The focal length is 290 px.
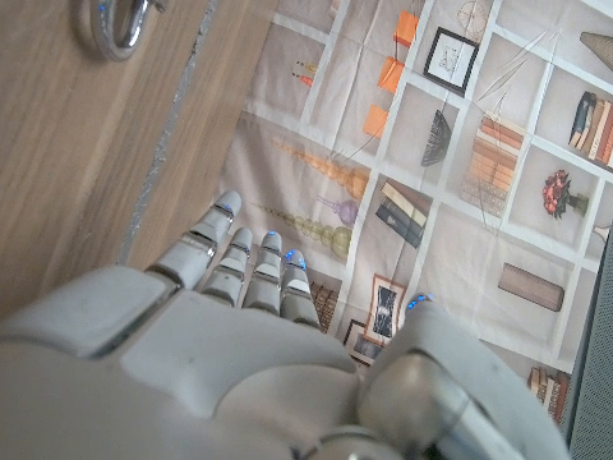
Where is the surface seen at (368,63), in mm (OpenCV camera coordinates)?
(122, -304, 580)

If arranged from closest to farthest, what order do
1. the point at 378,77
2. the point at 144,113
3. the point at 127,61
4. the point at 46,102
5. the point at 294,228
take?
1. the point at 46,102
2. the point at 127,61
3. the point at 144,113
4. the point at 294,228
5. the point at 378,77

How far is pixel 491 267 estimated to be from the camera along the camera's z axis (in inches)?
23.58

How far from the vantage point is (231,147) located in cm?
53.7

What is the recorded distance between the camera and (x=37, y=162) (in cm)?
13.8

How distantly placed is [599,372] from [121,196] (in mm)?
1773

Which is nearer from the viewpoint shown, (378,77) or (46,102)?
(46,102)

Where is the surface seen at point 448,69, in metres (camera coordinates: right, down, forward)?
(0.292, -0.303, 0.605)

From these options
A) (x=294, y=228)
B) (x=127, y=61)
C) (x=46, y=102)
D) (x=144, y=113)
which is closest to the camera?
(x=46, y=102)

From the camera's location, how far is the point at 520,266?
0.610 metres

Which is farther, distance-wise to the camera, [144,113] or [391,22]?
[391,22]

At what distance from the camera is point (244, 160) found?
537 millimetres

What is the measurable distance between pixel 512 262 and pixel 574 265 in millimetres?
148

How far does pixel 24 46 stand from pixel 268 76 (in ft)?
1.576

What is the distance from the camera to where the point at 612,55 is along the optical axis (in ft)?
2.172

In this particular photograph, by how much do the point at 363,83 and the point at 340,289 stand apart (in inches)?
14.77

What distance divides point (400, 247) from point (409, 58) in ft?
1.158

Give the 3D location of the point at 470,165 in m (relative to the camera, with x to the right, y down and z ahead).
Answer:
(0.337, -0.122, 0.601)

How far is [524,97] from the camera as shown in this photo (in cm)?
62.7

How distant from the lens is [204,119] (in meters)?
0.360

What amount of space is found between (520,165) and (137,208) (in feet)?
2.338

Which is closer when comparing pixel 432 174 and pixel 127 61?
pixel 127 61

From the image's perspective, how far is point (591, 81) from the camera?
652 millimetres
